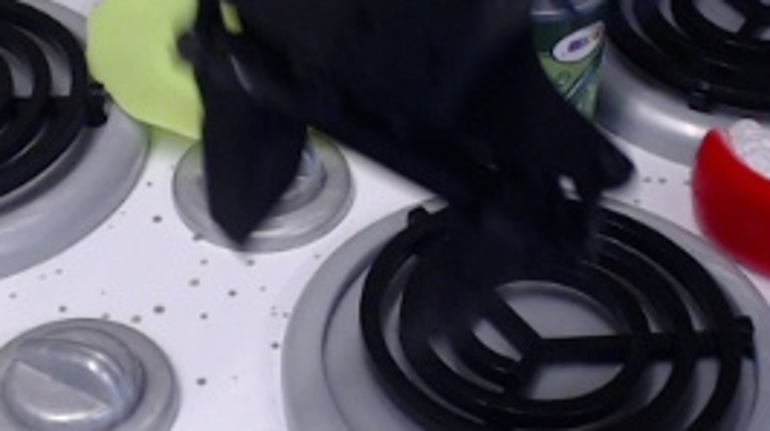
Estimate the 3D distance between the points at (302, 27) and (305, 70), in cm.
1.9
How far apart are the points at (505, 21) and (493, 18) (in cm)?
1.6
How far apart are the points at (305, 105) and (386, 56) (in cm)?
3.5
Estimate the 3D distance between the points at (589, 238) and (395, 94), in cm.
5.0
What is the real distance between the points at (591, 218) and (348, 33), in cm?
6.3
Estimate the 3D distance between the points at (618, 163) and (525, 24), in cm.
4.0
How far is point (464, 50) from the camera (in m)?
0.334
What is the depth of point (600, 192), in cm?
35.4
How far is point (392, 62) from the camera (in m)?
0.345
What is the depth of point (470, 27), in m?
0.329
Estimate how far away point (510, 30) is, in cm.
36.3
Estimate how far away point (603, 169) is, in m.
0.349
